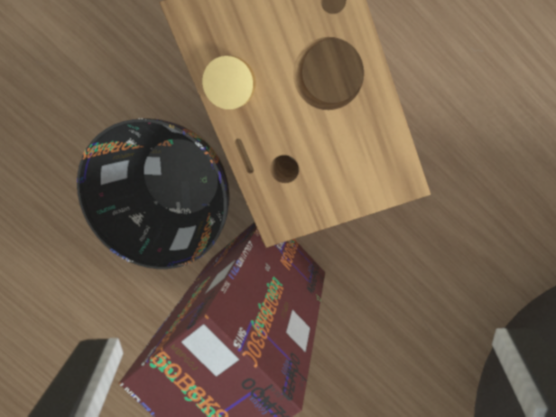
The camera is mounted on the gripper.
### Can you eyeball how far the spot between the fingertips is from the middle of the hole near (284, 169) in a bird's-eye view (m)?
~0.029 m

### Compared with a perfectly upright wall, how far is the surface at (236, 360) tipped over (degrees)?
~90°

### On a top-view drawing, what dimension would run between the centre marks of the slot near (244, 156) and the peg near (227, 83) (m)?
~0.039 m

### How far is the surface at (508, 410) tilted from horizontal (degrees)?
~89°

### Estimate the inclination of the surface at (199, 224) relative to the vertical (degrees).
~29°

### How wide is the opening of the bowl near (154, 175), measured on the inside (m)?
~0.090 m

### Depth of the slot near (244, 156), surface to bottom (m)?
~0.007 m

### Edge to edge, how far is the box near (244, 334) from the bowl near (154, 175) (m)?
~0.010 m

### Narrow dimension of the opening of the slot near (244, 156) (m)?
~0.004 m

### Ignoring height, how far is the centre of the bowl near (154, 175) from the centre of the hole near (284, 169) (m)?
~0.085 m

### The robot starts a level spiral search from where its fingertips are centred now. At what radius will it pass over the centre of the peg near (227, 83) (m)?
~0.077 m

